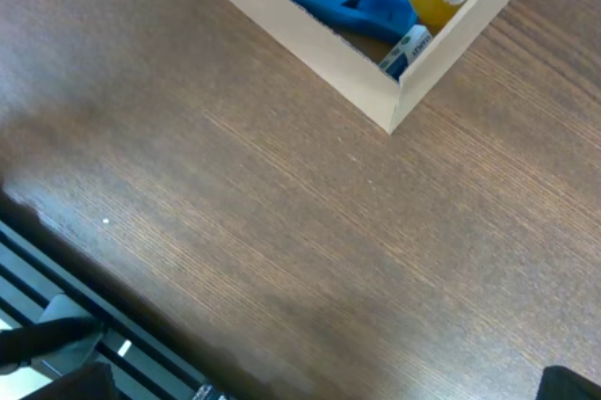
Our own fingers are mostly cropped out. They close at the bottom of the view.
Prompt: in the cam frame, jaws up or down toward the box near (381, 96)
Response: Should be up.

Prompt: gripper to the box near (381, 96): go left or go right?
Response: It's right for the box near (381, 96).

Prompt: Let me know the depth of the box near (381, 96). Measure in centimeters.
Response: That's 26.7 centimetres.

